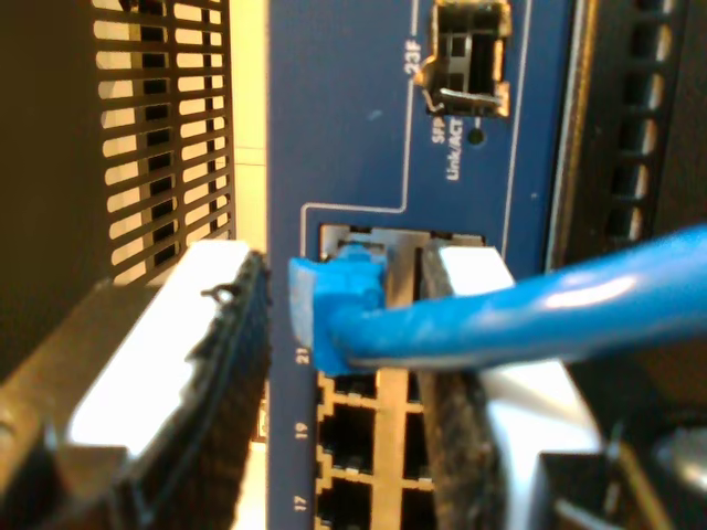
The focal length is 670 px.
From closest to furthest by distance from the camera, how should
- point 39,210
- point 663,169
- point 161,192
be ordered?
point 663,169 < point 39,210 < point 161,192

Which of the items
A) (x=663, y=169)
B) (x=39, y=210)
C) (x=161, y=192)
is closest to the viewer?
(x=663, y=169)

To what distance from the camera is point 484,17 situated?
3.76 inches

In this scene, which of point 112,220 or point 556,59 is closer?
point 556,59

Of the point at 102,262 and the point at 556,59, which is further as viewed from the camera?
the point at 102,262

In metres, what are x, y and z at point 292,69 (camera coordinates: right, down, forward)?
(-0.011, -0.029, 0.102)

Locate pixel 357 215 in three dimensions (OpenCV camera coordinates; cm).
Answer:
(-0.1, -0.7, 10.7)

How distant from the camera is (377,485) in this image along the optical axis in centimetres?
11.7

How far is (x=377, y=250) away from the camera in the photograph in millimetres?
107

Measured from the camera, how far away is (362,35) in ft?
0.326

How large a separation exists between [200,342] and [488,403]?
0.108 ft

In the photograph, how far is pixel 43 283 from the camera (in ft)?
0.970

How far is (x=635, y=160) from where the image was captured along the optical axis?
0.292ft

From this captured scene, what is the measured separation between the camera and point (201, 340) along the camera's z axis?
7.8 centimetres

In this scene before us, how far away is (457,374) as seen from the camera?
0.245 feet

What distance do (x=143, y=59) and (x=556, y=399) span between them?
353mm

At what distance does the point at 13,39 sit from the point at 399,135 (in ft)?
0.745

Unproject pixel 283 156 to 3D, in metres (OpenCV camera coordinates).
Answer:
(-0.012, -0.017, 0.106)

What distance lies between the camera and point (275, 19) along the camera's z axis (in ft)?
0.330

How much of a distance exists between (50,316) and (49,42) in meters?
0.118

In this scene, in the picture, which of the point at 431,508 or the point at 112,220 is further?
the point at 112,220
